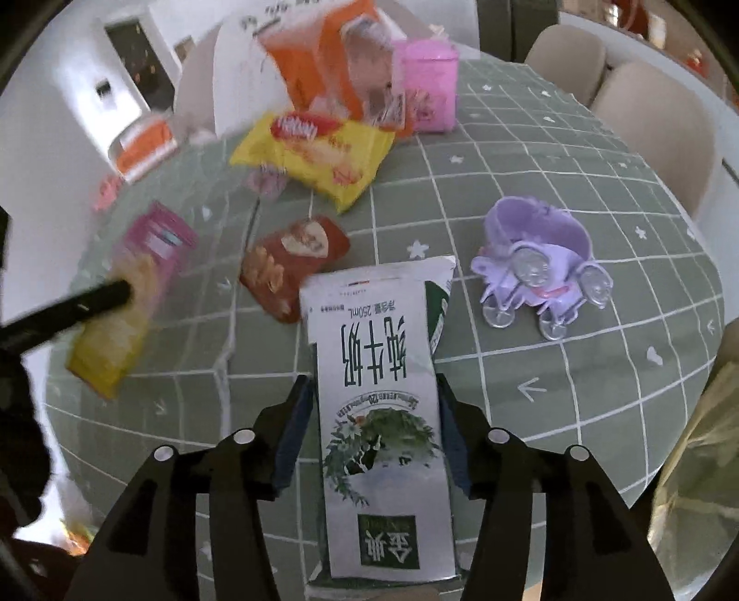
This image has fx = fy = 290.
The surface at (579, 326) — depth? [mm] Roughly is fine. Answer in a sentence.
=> In camera coordinates, the surface at (579, 326) has a depth of 134 mm.
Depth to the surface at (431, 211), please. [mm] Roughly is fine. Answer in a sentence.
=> As far as I can tell, the surface at (431, 211) is 192 mm from the camera.
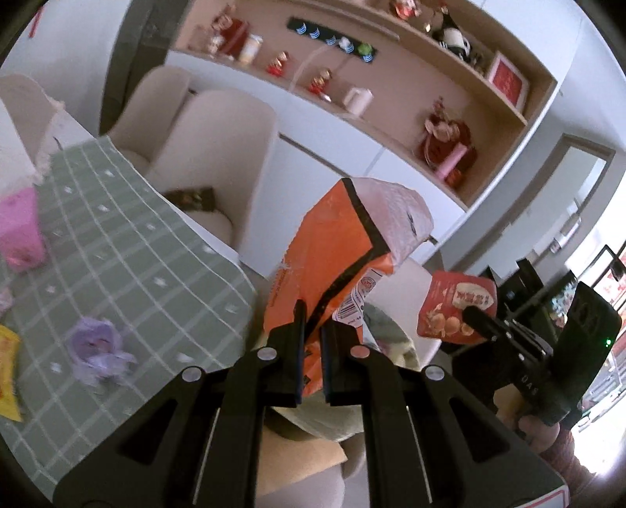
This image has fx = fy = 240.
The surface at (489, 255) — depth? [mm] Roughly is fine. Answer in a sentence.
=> In camera coordinates, the surface at (489, 255) has a depth of 2122 mm.
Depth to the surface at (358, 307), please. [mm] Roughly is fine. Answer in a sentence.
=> As far as I can tell, the surface at (358, 307) is 106 mm from the camera.
